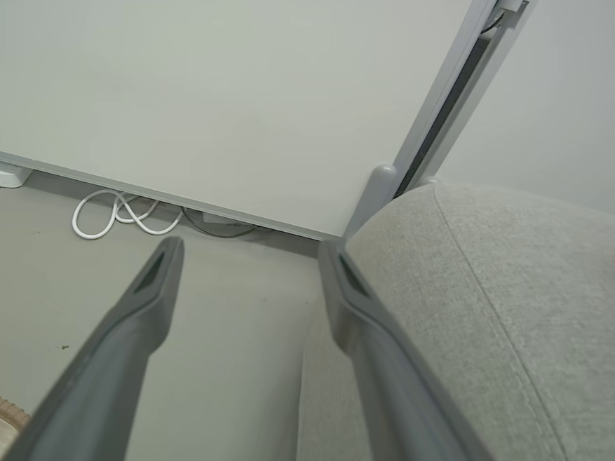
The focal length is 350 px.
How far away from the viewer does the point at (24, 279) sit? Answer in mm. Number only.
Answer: 458
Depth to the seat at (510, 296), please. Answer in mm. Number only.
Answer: 195
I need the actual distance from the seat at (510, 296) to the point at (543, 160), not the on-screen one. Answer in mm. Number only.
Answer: 498
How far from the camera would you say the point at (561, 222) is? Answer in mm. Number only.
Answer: 264
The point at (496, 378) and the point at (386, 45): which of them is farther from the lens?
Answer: point at (386, 45)
